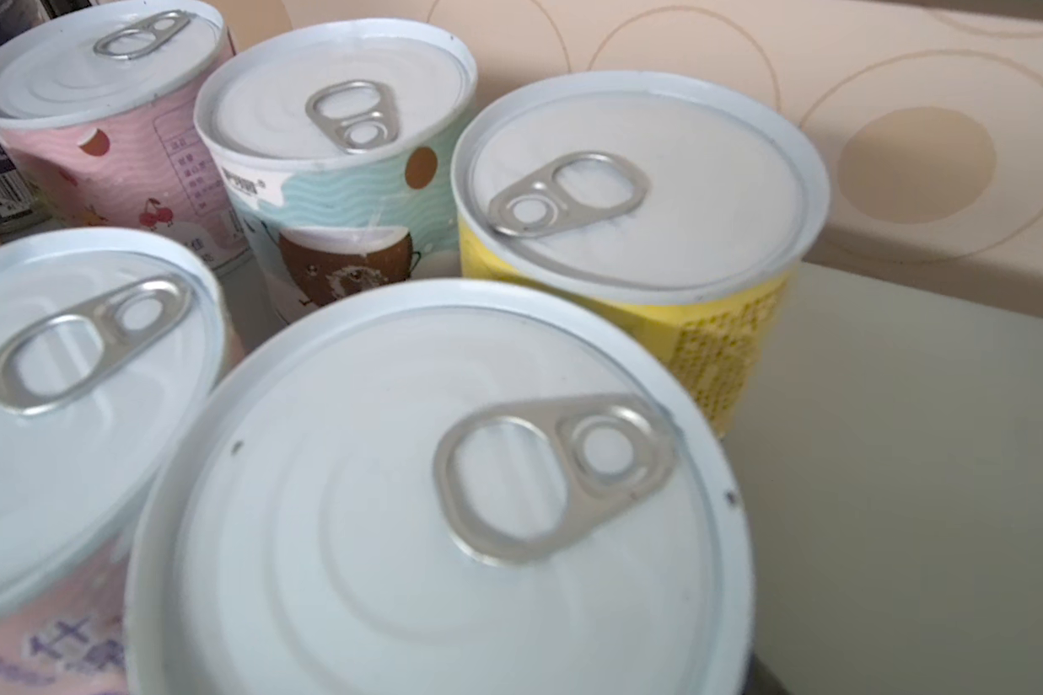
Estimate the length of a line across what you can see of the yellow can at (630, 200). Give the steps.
Physical size ≈ 7.3 cm
Edge pixels: (484, 109), (781, 294)
Apparent size = √((781 - 484)² + (294 - 109)²) = 350 px
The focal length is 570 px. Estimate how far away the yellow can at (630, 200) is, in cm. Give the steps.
Depth = focal length · physical size / apparent size = 570 · 7.3 / 350 = 11.9 cm
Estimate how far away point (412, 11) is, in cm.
35.4
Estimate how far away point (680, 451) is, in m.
0.074
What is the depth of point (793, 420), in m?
0.146
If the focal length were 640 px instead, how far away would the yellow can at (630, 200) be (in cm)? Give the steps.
Depth = focal length · physical size / apparent size = 640 · 7.3 / 350 = 13.3 cm
